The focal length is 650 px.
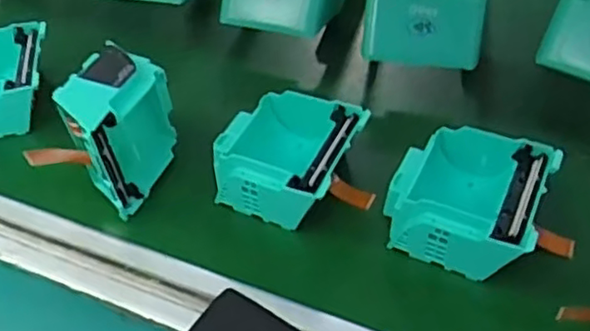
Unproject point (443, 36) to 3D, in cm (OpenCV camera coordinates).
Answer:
(9.7, -8.5, 42.3)

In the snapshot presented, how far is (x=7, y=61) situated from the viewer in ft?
1.498

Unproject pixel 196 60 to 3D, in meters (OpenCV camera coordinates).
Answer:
(-0.077, -0.083, 0.514)

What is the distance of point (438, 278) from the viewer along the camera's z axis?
0.350 metres

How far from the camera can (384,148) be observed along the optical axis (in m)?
0.418

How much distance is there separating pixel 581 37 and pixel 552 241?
0.462 feet

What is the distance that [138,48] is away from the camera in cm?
52.6

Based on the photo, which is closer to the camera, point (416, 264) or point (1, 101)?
point (416, 264)

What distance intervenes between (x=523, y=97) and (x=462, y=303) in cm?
15.6

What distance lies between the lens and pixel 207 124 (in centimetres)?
43.8

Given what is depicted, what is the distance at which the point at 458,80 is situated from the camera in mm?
455

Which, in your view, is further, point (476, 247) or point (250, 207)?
point (250, 207)

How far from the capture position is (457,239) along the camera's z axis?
1.067 feet

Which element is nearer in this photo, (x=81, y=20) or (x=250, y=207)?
(x=250, y=207)

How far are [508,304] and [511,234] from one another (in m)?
0.044

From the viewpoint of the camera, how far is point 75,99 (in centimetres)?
35.3

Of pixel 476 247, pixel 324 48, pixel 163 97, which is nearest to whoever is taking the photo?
pixel 476 247

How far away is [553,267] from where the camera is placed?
34.5cm

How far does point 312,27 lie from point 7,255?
0.822ft

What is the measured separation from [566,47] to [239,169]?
8.95 inches

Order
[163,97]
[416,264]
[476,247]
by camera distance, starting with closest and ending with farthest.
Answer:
[476,247] < [416,264] < [163,97]

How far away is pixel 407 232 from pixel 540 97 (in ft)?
0.489

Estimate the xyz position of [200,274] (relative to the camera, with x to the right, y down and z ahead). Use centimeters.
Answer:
(-5.1, 5.9, 35.0)
